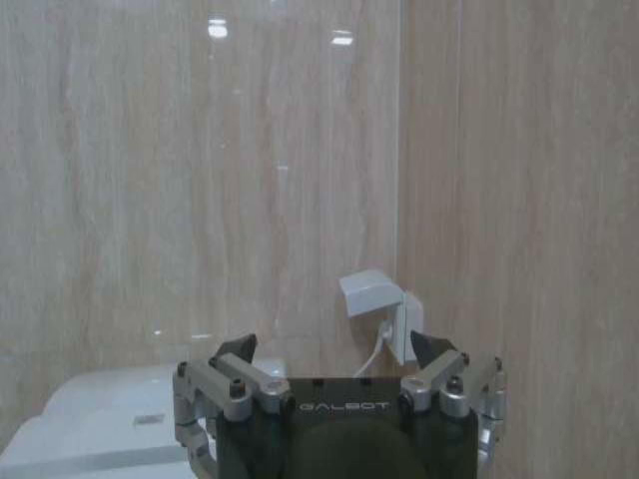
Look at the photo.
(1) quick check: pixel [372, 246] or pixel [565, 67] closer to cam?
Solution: Pixel [565, 67]
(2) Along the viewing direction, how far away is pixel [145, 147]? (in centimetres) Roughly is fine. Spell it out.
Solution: Sixty-nine centimetres
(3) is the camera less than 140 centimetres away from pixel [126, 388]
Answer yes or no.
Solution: Yes
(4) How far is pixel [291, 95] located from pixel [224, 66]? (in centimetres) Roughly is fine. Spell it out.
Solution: Fifteen centimetres
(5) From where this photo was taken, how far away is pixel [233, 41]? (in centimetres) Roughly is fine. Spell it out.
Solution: Sixty-nine centimetres
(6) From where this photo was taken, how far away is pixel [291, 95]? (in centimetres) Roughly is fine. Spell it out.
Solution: Seventy-two centimetres
